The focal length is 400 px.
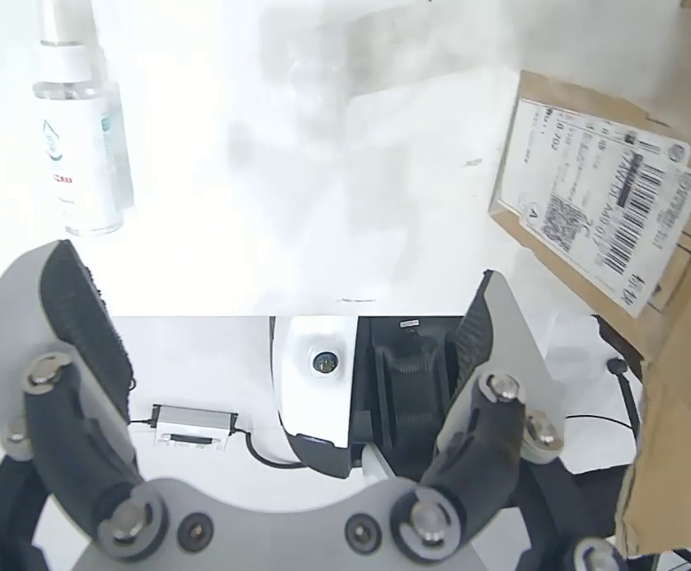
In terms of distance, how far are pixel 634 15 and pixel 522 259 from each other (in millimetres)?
215

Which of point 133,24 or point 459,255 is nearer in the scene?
point 133,24

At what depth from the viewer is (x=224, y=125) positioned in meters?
0.249

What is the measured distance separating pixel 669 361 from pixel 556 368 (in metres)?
1.508

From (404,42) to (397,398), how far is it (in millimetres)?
795

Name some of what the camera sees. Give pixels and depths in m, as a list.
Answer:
- spray bottle (74, 120): 0.196 m

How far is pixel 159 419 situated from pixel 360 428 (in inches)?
28.64

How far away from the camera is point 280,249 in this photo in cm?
31.6

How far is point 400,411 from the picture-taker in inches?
36.25

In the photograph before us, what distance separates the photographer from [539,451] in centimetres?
8.4

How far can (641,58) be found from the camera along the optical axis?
186 millimetres

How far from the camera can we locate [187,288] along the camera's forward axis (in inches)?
12.60

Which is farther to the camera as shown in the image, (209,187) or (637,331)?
(209,187)

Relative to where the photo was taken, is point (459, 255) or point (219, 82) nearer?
point (219, 82)

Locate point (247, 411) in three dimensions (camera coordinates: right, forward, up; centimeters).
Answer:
(-33.8, 136.7, -43.9)

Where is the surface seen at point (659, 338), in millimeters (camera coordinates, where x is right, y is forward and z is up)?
(146, 201, -25)

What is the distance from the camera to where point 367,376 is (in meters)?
0.955

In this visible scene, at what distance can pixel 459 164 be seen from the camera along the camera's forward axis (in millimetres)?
303
